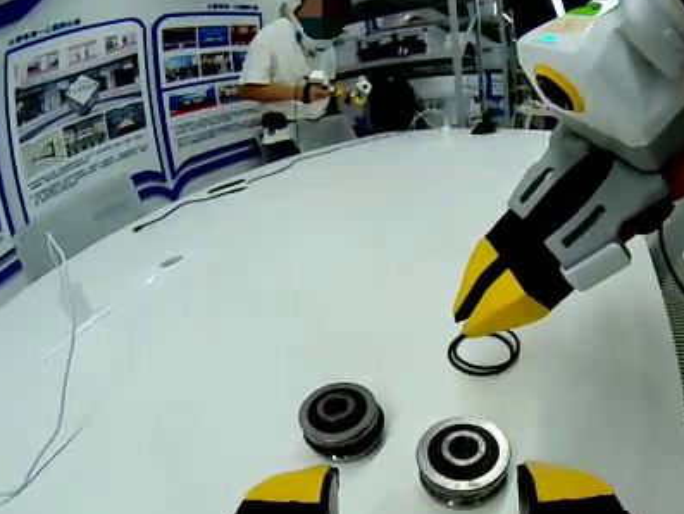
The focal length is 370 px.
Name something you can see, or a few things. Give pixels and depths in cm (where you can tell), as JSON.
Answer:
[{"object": "loose black rubber ring", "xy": [486, 354]}, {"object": "table", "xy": [328, 256], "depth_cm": 40.7}]

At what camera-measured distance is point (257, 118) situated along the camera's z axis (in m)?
2.69

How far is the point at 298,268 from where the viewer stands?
0.40 m

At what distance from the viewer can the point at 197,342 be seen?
0.30 m

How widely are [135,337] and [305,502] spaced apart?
0.33 metres

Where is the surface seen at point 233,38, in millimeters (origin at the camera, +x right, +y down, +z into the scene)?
(-893, -1621, 2304)

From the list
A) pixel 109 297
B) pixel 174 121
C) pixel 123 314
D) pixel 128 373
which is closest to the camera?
pixel 128 373

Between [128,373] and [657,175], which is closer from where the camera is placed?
[657,175]

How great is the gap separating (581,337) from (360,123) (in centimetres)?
265.8

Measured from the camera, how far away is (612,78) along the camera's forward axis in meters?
0.09

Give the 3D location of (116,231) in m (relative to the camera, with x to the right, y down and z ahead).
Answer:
(-0.666, -0.090, 0.917)

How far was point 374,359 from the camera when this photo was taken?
232mm

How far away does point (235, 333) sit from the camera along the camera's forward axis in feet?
0.98

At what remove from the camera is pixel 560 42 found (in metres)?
0.10

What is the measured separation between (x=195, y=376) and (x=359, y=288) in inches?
6.33

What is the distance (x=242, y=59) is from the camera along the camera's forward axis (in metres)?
2.42

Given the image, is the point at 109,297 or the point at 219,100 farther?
the point at 219,100

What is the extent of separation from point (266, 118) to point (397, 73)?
1412mm
